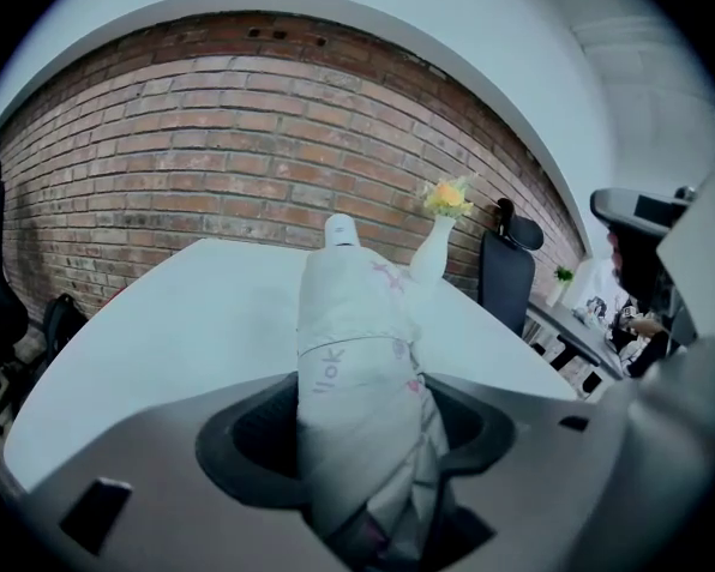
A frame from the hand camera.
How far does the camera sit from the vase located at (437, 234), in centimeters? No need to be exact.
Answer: 48 centimeters
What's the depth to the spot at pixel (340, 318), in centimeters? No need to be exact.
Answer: 10 centimeters
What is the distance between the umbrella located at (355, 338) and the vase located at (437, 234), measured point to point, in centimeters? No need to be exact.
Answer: 48 centimeters
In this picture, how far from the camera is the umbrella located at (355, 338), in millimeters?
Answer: 92 millimeters
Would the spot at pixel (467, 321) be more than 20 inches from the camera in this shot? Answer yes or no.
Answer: No
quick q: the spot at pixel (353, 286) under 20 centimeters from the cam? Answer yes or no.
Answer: Yes
